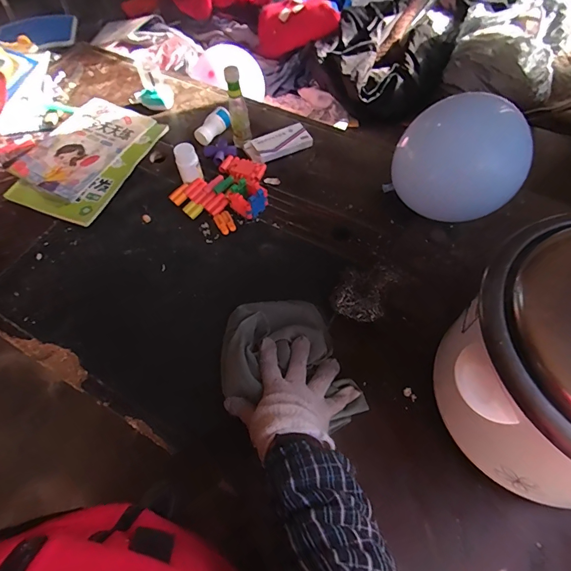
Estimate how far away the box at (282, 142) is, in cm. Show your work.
Opposite edges: (247, 155), (308, 133)
True size ≈ 13.3 cm
Size in the image = sqrt((308 - 247)^2 + (155 - 133)^2) = 65 px
Focal length ≈ 390 px
Depth = focal length * true size / size in the image = 390 * 13.3 / 65 = 79.8 cm
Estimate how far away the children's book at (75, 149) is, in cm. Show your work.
Opposite edges: (9, 172), (157, 123)
True size ≈ 32.1 cm
Size in the image = sqrt((157 - 9)^2 + (172 - 123)^2) = 156 px
Depth = focal length * true size / size in the image = 390 * 32.1 / 156 = 80.2 cm
